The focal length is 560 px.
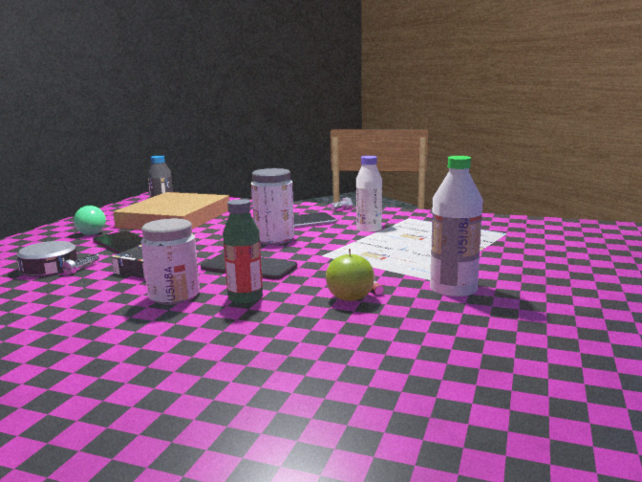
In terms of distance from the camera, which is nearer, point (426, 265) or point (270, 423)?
point (270, 423)

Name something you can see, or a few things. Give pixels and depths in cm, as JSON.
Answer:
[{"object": "box", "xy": [172, 208], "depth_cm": 115.8}, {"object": "bottle", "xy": [159, 177], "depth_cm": 130.9}, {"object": "ball", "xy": [90, 220], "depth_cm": 108.4}, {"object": "jar", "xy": [273, 205], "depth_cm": 99.7}]

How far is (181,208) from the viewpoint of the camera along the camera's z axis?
3.820 feet

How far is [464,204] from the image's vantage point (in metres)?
0.733

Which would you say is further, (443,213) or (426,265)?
(426,265)

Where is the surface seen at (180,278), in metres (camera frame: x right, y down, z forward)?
(-0.188, 0.050, 0.760)

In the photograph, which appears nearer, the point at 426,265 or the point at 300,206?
the point at 426,265

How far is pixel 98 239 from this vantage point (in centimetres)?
105.4

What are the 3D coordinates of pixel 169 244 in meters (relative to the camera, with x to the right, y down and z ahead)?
(-0.198, 0.004, 0.744)

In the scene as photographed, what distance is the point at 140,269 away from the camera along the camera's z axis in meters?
0.869

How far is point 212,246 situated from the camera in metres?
1.023

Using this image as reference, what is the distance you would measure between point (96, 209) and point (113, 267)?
252 mm

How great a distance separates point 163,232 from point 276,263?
212mm

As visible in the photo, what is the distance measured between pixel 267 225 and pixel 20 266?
0.395m

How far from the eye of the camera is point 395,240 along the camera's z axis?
1.027 meters

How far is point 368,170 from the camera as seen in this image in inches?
41.81

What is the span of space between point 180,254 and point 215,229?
38.6cm

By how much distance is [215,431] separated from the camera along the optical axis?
49.6cm
